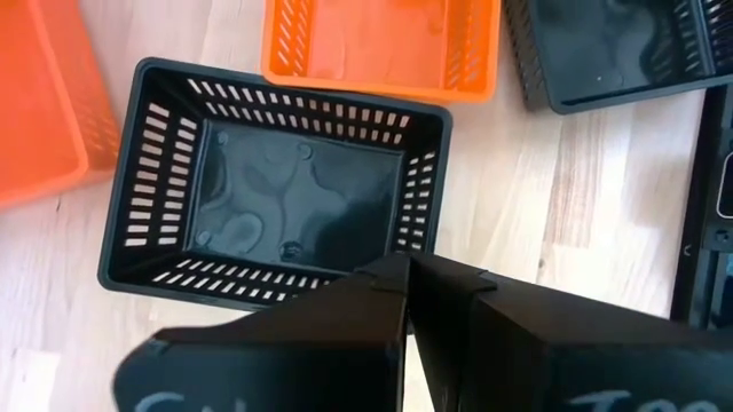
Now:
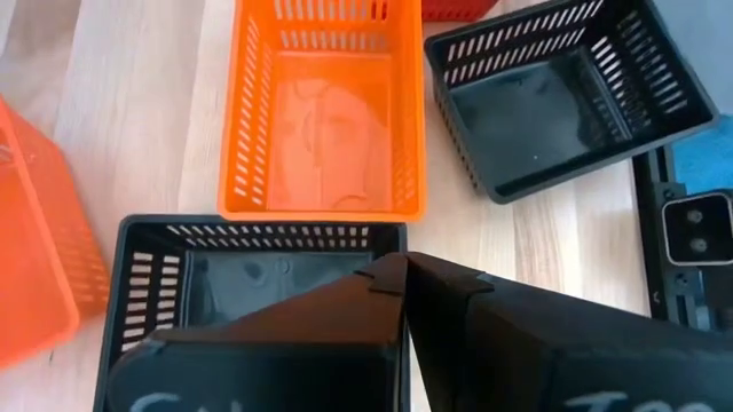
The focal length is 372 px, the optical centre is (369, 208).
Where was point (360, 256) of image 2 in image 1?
[390, 154]
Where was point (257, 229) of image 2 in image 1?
[287, 99]
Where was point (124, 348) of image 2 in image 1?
[134, 203]
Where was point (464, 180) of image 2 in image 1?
[514, 87]
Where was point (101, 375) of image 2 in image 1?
[110, 225]
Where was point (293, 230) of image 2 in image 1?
[326, 108]
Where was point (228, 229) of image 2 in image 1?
[255, 95]
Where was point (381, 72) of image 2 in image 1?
out of view
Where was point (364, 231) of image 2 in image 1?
[403, 122]
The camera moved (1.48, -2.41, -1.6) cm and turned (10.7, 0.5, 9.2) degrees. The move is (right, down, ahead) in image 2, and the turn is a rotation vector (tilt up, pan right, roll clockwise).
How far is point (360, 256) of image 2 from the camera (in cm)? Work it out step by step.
In image 1: (390, 154)
Lens distortion: small
With the camera's turn undone = (390, 154) rotated by (-10.7, -0.5, -9.2) degrees = (383, 221)
Disparity in y = 221 - 256 = -35 px
Pixels from centre = 221 - 208 = 13 px
Depth = (focal length * move down - pixels from centre * move ahead) / disparity = (372 * (-2.41) - 13 * (-1.6)) / (-35) = (-896.52 - (-20.8)) / (-35) = -875.72 / (-35) = 25.0 cm
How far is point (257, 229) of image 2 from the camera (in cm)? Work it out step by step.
In image 1: (287, 99)
Lens distortion: small
With the camera's turn undone = (287, 99) rotated by (-10.7, -0.5, -9.2) degrees = (276, 185)
Disparity in y = 185 - 229 = -44 px
Pixels from centre = 185 - 208 = -23 px
Depth = (focal length * move down - pixels from centre * move ahead) / disparity = (372 * (-2.41) - (-23) * (-1.6)) / (-44) = (-896.52 - 36.8) / (-44) = -933.32 / (-44) = 21.2 cm
